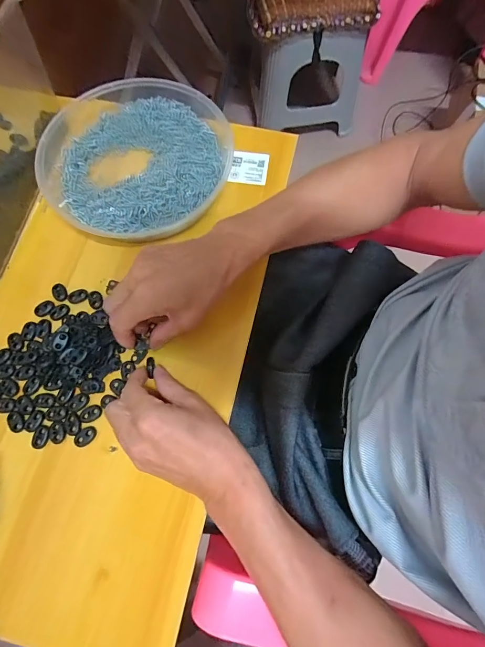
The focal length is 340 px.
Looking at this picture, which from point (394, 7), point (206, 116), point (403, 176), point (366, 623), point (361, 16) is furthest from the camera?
point (394, 7)

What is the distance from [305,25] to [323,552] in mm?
1017

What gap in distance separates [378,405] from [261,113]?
1.009 m

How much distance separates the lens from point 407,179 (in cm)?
32.4

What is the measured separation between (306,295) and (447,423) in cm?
22.1

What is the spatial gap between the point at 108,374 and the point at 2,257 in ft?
0.629

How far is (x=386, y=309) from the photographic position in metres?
0.354

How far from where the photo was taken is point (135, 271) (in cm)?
29.5

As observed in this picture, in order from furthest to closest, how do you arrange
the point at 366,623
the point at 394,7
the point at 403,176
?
the point at 394,7
the point at 403,176
the point at 366,623

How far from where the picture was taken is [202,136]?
43.0 cm

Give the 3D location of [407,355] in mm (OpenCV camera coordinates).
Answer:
(142, 27, 288)

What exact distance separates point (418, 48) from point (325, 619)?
1.729m

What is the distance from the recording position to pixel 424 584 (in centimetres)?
26.8

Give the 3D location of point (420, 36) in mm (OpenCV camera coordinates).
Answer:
(646, -1042, 1218)

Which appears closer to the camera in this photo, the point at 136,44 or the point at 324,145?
the point at 136,44

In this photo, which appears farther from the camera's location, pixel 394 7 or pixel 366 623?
pixel 394 7

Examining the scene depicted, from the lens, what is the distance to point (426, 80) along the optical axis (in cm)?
115.9

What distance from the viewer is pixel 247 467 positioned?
0.917 feet

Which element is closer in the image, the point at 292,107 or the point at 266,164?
the point at 266,164

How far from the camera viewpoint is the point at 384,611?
0.260 m

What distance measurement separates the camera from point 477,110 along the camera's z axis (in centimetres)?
82.1

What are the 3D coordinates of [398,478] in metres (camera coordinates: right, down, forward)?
(0.123, 0.123, 0.266)

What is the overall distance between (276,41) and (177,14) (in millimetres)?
374
